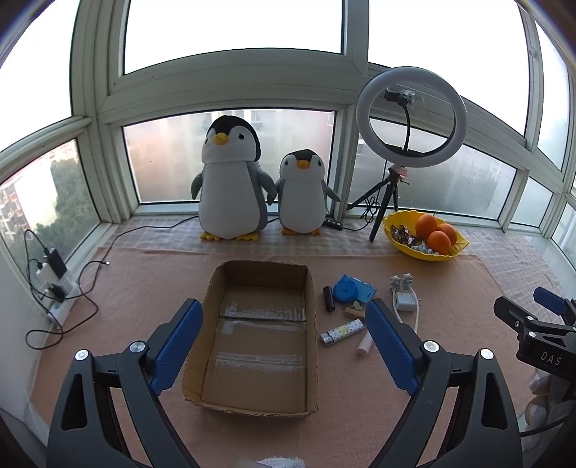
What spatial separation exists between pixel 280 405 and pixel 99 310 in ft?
1.369

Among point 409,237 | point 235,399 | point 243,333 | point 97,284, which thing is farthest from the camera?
point 409,237

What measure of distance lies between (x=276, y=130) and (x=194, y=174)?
0.278 m

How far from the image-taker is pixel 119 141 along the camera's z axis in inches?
19.39

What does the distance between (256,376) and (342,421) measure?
0.489ft

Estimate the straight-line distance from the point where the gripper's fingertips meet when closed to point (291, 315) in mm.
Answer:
272

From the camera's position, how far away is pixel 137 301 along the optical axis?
383 mm

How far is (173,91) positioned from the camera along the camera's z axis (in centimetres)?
39.9

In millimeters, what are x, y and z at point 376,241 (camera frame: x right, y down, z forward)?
(254, 4, 581)

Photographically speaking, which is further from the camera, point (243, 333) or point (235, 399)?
point (243, 333)

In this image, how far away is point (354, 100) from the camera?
1.429ft

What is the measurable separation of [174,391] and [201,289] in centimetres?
21.8

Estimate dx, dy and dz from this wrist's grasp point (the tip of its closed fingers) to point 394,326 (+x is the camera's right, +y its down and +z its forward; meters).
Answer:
(0.049, 0.004, -0.045)

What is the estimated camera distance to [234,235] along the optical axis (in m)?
0.554

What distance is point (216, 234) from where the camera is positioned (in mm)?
550

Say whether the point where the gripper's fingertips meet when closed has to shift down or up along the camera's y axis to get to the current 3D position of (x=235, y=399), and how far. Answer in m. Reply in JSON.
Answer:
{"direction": "down", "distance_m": 0.196}

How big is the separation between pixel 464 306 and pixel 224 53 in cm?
81.0

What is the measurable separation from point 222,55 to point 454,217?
0.939 meters

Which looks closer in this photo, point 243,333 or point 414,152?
point 243,333

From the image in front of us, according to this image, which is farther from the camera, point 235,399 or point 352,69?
point 352,69

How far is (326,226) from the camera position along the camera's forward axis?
630mm

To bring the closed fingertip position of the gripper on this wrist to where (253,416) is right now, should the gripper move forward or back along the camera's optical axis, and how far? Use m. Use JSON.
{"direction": "forward", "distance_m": 0.111}

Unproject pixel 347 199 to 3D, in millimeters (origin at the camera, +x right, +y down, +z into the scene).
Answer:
(184, -118, 623)

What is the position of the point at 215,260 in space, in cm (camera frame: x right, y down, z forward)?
(-15.9, 4.7, 49.7)

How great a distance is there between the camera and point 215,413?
237mm

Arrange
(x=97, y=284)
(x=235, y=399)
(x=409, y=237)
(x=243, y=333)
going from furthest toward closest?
(x=409, y=237), (x=97, y=284), (x=243, y=333), (x=235, y=399)

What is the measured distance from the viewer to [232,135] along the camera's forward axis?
0.442m
